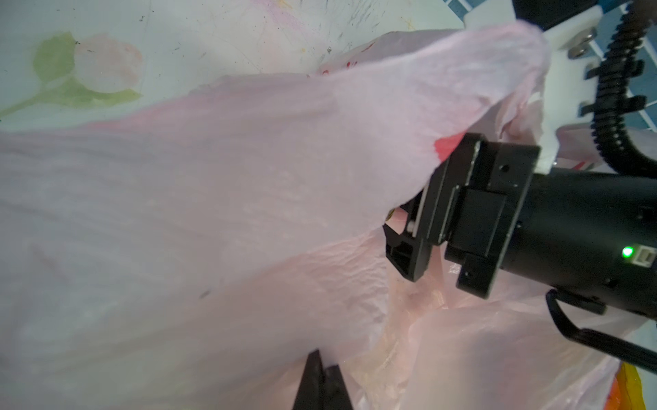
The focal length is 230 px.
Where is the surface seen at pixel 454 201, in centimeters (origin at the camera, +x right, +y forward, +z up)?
(6.1, 10.4, 0.8)

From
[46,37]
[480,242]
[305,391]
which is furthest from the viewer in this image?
[46,37]

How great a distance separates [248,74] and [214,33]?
0.042 metres

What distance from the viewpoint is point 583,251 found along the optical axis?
81 millimetres

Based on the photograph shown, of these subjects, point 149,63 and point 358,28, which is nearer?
point 149,63

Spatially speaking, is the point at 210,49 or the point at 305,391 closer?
the point at 305,391

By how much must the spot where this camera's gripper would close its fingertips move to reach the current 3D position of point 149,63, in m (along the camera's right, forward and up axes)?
(-0.132, 0.084, 0.165)

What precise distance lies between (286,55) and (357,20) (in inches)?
4.86

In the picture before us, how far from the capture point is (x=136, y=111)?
0.169 meters

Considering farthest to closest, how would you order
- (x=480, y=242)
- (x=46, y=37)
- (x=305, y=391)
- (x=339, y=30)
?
(x=339, y=30), (x=46, y=37), (x=480, y=242), (x=305, y=391)

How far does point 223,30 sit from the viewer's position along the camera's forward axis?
0.209 m

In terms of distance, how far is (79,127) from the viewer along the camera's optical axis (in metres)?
0.153

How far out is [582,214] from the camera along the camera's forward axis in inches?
3.28

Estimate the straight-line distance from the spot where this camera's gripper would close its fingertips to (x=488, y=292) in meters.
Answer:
0.077

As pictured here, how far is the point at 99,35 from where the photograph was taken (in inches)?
6.58

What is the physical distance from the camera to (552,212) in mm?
86

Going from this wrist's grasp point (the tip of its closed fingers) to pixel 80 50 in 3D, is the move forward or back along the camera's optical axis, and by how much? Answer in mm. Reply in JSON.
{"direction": "forward", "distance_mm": 67}

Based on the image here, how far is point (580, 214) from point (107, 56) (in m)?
0.285

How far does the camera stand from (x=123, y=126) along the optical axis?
0.540 ft

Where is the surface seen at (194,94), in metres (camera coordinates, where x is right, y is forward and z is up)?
(-0.104, 0.189, 0.097)

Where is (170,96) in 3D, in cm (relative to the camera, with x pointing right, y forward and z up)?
(-11.8, 18.0, 9.1)

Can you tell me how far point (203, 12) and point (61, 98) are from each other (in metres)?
0.129

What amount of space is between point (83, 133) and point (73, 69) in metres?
0.044

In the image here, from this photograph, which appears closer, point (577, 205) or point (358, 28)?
point (577, 205)

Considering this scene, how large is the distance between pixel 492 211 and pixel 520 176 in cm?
1.6

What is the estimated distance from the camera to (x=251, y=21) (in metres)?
0.223

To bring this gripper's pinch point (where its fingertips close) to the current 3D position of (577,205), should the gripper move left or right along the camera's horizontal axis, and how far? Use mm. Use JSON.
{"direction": "right", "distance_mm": 96}
